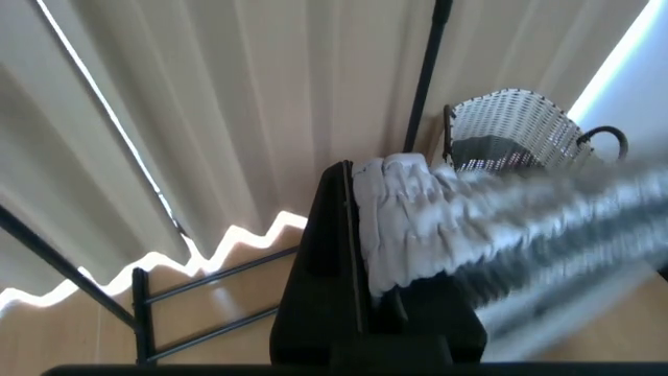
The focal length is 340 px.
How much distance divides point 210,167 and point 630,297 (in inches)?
50.03

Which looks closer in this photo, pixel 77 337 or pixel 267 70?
pixel 267 70

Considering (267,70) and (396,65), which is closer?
(267,70)

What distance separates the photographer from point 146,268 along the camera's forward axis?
105.2 cm

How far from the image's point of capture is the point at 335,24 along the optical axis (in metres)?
0.717

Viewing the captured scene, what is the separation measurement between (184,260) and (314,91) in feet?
2.143

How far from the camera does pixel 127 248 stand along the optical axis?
0.980m

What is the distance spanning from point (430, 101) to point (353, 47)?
29.5cm

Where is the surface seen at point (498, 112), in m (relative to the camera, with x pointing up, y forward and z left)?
(0.211, 0.967, -0.475)

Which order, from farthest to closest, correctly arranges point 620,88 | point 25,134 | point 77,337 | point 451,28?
point 620,88
point 77,337
point 451,28
point 25,134

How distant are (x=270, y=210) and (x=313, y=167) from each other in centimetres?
21.9

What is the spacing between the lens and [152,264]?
3.464 ft

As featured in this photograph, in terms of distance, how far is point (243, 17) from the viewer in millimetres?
635

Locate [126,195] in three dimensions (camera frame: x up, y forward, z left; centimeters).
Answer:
(-2.2, 82.1, 49.2)

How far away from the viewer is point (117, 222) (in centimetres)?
90.9

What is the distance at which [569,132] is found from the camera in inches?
33.28

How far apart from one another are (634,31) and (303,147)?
1.041 meters

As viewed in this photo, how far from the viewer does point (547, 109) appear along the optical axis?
90.3 cm

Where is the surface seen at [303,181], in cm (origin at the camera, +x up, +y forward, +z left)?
(1.6, 100.7, 8.1)

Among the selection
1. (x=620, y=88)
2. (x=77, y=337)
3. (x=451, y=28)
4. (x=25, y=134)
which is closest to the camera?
(x=25, y=134)

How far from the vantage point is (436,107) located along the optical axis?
966mm

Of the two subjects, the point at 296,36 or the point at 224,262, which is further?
the point at 224,262

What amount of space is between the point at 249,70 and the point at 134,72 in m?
0.215
